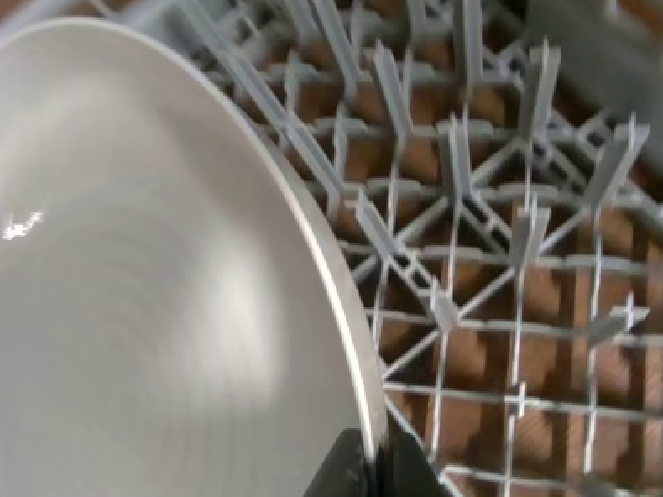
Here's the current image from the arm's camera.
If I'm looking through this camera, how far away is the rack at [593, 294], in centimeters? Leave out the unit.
28.2
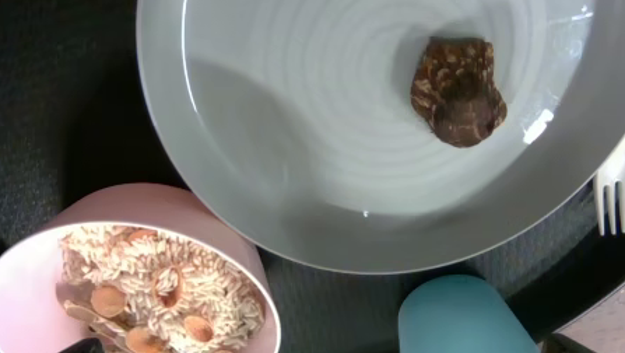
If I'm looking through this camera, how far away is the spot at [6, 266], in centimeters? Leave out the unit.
16.7
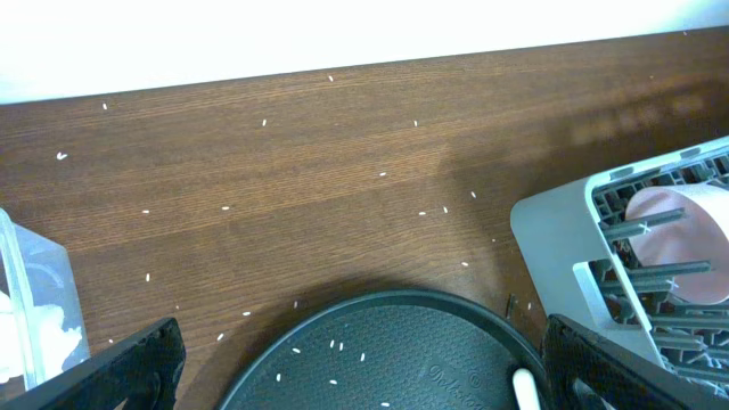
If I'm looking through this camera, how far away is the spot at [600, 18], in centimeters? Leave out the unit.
49.1
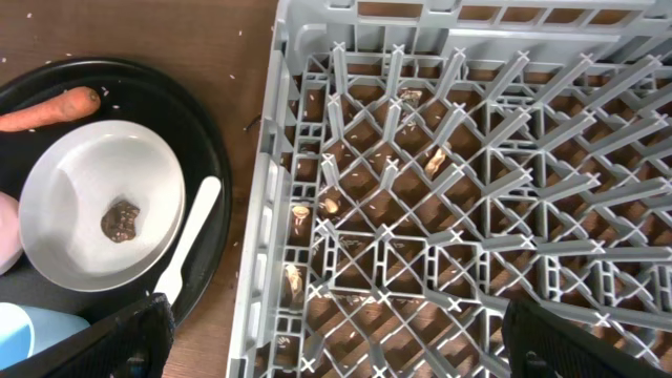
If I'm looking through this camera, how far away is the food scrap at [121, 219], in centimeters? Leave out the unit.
36.1
